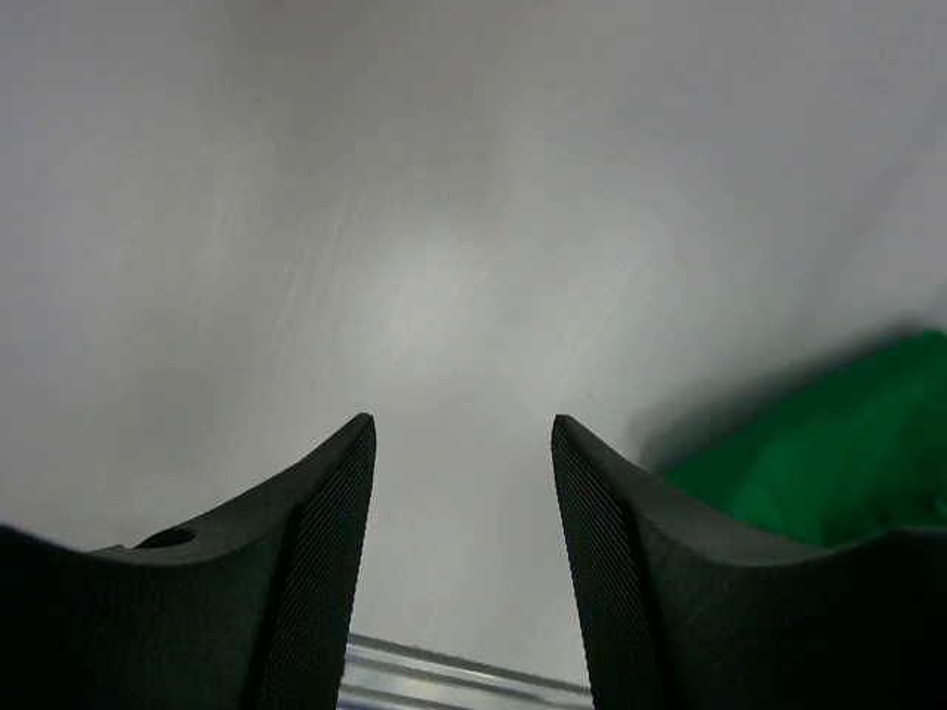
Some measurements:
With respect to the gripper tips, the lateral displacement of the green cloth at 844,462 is 198 millimeters to the right.
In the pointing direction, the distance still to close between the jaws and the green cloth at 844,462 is 68 millimeters.
